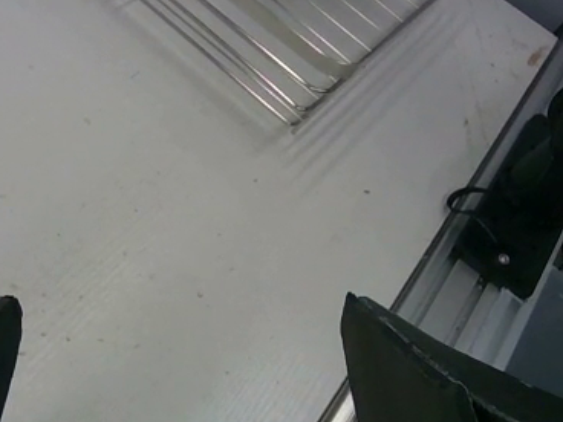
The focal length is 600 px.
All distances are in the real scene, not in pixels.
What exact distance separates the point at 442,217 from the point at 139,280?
266 millimetres

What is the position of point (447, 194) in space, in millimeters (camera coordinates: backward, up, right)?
(-540, 13, 142)

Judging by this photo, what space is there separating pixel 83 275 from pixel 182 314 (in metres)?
0.073

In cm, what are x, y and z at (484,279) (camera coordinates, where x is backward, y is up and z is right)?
(-50.7, -5.6, 16.4)

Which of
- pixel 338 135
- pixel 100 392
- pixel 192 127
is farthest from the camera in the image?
pixel 338 135

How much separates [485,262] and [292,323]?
177 mm

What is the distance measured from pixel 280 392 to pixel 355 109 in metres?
0.268

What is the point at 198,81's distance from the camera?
1.653 feet

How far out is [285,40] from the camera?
42.4 centimetres

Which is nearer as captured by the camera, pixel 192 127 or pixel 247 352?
pixel 247 352

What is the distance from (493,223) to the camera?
52.3 cm

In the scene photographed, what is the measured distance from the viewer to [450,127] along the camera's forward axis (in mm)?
582

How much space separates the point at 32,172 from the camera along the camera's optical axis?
0.413m

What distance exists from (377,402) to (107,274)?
1.008ft

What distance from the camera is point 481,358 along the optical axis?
1.536 feet

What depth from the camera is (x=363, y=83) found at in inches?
22.44

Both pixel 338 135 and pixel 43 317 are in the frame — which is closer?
pixel 43 317

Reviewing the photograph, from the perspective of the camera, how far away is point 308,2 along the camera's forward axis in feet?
1.954

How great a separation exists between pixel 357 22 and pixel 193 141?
0.234 m

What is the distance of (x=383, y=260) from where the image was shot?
1.585 feet

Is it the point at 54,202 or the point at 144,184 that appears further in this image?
the point at 144,184

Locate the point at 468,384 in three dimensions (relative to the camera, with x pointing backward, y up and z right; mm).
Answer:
(-93, -26, 28)

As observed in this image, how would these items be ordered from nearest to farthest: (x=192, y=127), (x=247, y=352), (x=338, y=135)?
(x=247, y=352), (x=192, y=127), (x=338, y=135)
